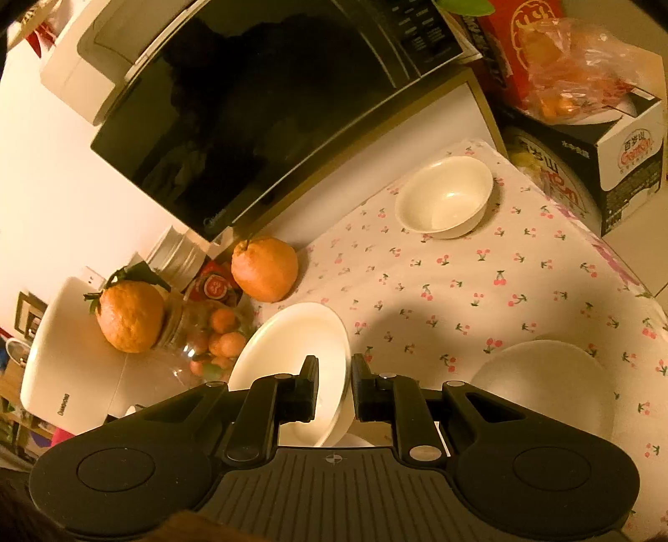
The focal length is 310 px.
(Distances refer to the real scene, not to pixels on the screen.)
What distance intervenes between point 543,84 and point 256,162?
0.495m

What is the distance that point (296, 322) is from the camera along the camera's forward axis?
18.8 centimetres

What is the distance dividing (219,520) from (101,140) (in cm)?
42.4

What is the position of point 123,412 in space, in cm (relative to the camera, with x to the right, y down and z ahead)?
(-30.1, 17.8, 34.2)

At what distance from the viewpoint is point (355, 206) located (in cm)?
46.4

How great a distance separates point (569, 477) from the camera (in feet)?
0.133

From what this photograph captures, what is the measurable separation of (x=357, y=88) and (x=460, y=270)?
0.232 metres

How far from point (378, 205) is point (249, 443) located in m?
0.400

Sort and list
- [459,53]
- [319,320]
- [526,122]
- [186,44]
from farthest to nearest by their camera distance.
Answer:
[526,122] → [459,53] → [186,44] → [319,320]

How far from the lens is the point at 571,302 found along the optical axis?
0.197 meters

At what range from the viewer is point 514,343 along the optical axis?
218 mm

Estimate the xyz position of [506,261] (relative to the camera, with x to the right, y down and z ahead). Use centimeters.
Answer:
(16.0, -2.5, 25.9)

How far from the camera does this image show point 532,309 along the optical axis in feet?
0.723

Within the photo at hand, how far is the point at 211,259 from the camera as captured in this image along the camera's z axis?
46.7 cm

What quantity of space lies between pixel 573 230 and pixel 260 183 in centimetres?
35.6

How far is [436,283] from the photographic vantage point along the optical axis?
0.297 m

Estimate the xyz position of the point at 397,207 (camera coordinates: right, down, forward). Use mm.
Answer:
(69, -90, 334)

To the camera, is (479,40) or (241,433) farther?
(479,40)

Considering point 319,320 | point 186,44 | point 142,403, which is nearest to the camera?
point 319,320

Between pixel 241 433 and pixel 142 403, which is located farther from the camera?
pixel 142 403

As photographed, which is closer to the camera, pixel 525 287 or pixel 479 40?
pixel 525 287

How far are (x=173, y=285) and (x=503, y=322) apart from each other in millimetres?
418

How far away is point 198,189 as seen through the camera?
1.178ft
